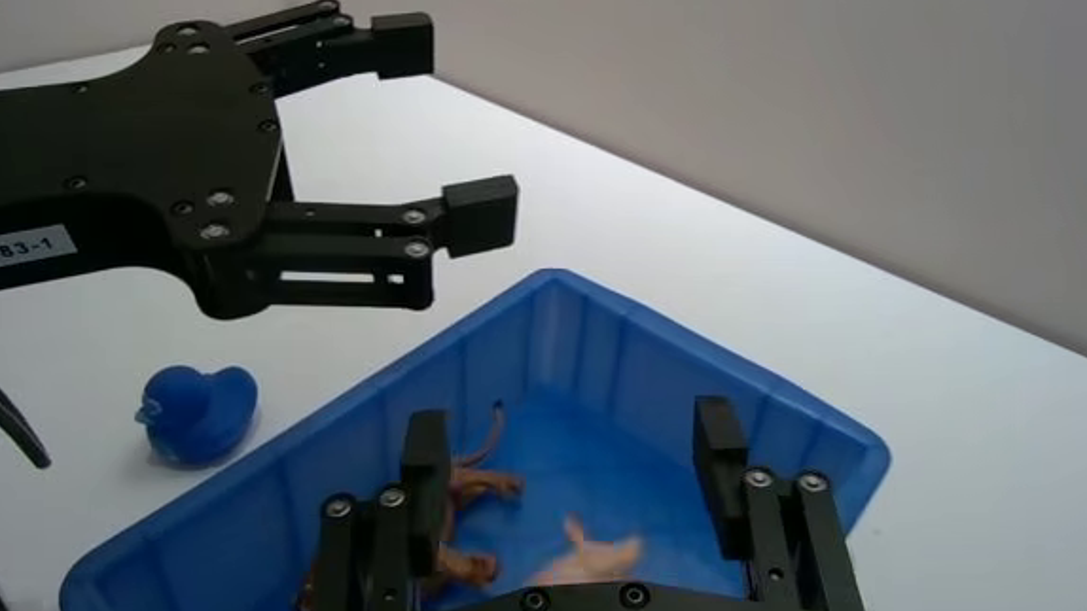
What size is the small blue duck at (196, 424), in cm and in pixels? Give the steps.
True span ≈ 4.5 cm
Endpoints: (196, 369), (196, 468)
Span in the image = 468 - 369 = 99 px
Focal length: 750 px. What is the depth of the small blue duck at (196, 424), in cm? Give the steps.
Distance from the camera = focal length × true span / span in the image = 750 × 4.5 / 99 = 34.1 cm
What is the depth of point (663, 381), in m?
0.348
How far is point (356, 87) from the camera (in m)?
0.699
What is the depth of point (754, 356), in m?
0.437
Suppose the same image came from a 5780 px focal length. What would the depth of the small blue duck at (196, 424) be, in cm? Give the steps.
Distance from the camera = focal length × true span / span in the image = 5780 × 4.5 / 99 = 262.7 cm
